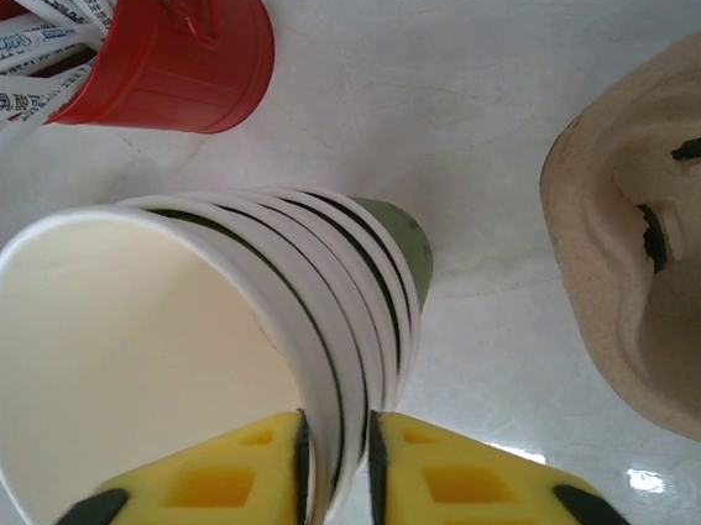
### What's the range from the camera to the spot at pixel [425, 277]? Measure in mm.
Approx. 245 mm

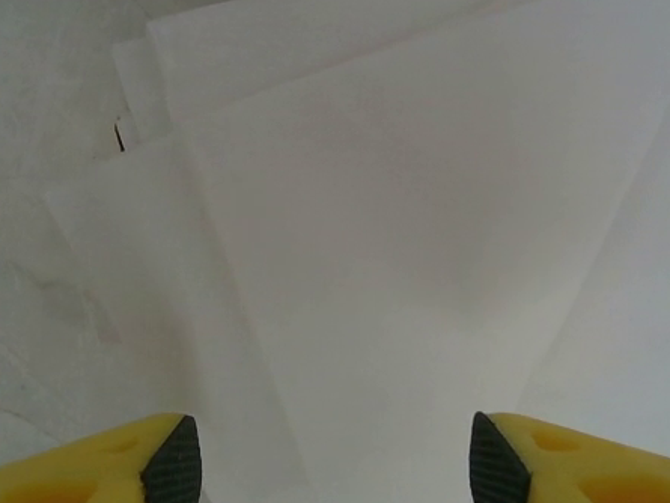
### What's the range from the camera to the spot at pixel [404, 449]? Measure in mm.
Approx. 112 mm

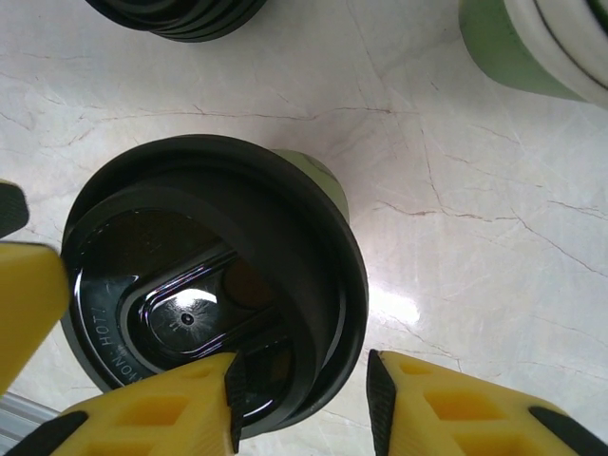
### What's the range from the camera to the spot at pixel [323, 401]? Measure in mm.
Approx. 102 mm

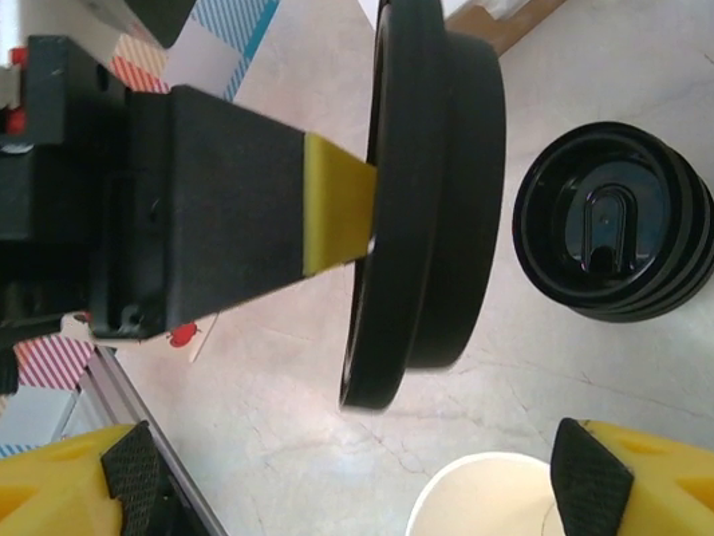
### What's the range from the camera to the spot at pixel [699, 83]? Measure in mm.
Approx. 294 mm

